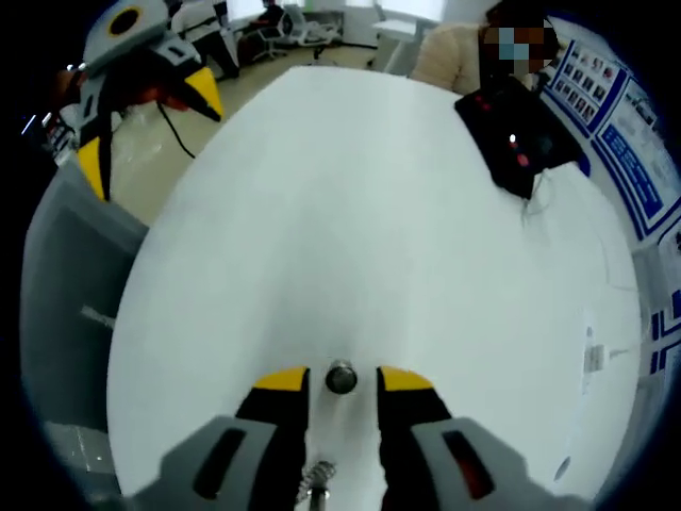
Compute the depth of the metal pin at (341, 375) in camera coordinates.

0.100 metres

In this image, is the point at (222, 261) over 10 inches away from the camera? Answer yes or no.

No

